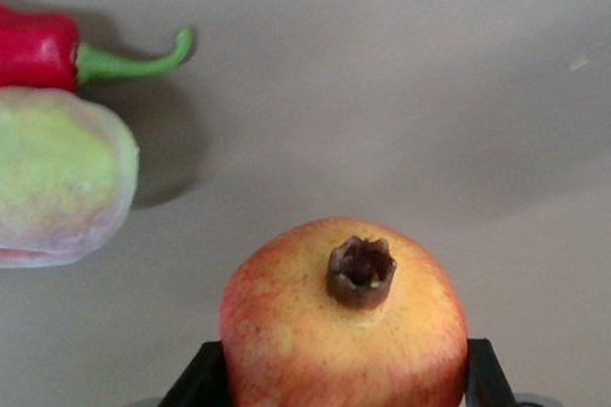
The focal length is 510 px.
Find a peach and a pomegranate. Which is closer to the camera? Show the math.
Peach: pixel (47, 161), depth ≈ 19.2 cm
Pomegranate: pixel (343, 320), depth ≈ 12.4 cm
Compare the depths: 12.4 < 19.2
Closer: pomegranate
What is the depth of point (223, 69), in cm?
24.5
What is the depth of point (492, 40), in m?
0.249
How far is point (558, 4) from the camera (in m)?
0.244
